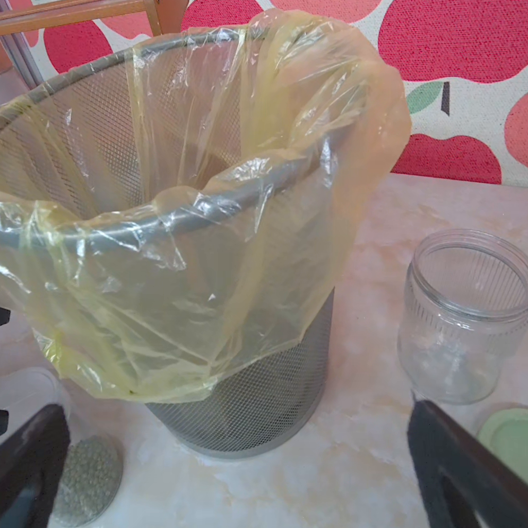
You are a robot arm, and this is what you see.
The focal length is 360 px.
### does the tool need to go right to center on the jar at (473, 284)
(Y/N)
Y.

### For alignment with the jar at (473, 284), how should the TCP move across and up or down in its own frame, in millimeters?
Right by 164 mm, then down by 58 mm.

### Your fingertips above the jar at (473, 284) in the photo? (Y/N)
N.

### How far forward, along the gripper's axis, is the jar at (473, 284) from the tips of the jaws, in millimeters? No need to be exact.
Roughly 141 mm.

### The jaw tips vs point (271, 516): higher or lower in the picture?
Higher.

